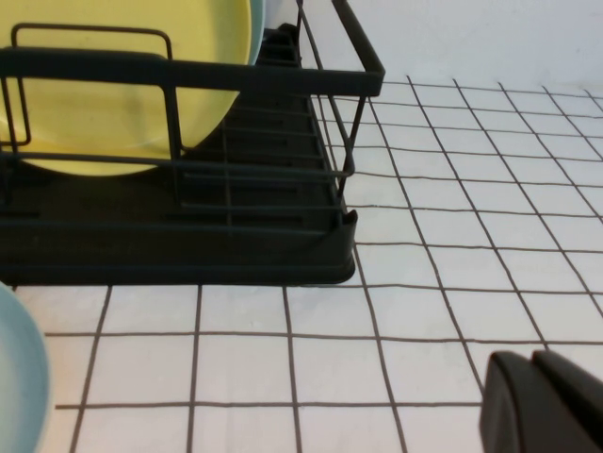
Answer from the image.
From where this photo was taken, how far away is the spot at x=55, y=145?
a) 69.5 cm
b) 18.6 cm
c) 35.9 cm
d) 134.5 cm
c
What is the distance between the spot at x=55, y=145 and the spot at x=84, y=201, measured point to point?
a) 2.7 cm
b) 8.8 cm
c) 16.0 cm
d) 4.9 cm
d
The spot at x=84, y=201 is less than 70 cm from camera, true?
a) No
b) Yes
b
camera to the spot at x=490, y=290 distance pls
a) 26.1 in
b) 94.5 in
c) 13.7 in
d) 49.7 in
c
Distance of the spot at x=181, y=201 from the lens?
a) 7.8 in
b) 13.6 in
b
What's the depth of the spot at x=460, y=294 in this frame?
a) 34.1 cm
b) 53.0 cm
a
